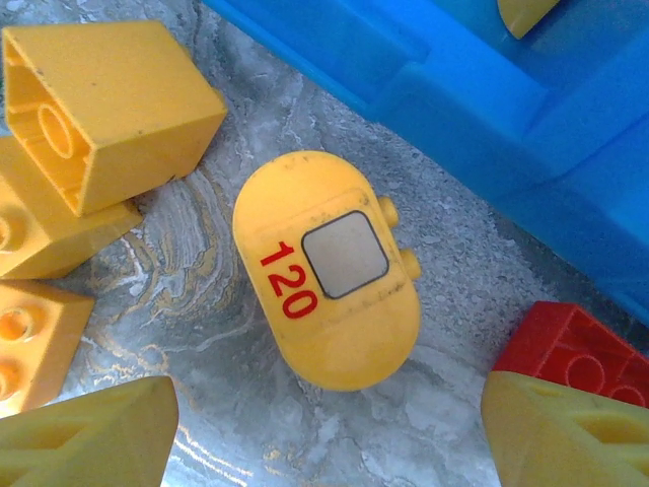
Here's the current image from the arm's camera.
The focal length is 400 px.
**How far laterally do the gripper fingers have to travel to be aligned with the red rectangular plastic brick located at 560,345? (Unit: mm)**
right: 71 millimetres

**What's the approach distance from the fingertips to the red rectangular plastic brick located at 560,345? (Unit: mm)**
26 millimetres

